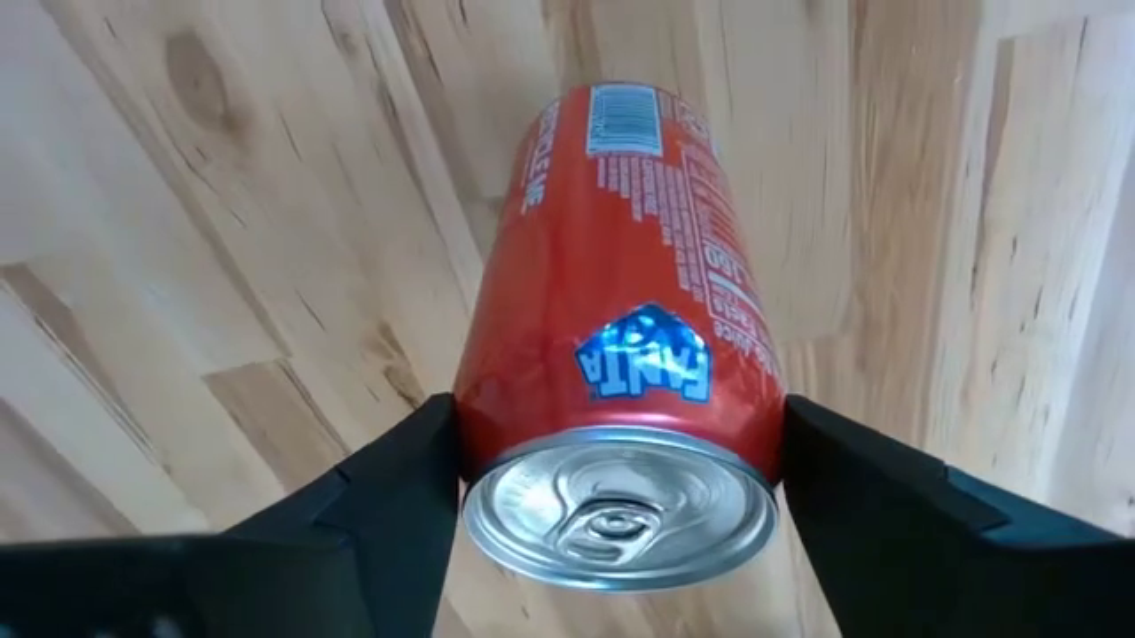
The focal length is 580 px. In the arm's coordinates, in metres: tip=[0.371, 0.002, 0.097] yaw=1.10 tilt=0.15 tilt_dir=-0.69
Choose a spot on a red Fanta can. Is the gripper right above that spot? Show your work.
Red Fanta can: pixel (619, 319)
Spot straight below the gripper: (632, 418)
Gap right in the image ≈ -0.004 m
Gap up in the image ≈ 0.025 m
Image right, in the arm's axes = (cos(yaw), sin(yaw)) = (cos(1.10), sin(1.10)) = (0.454, 0.891)
Image up, in the arm's axes = (-sin(yaw), cos(yaw)) = (-0.891, 0.454)
Move = gap right × image right + gap up × image up = -0.004 × (0.454, 0.891) + 0.025 × (-0.891, 0.454) = (-0.024, 0.008) m
Goal = tip + move = (0.371, 0.002) + (-0.024, 0.008) = (0.347, 0.010) m
Distance to move = √((-0.024)² + 0.008²) = 0.025 m
Lined up (within 0.02 m)? 0.025 ≥ 0.02, so no
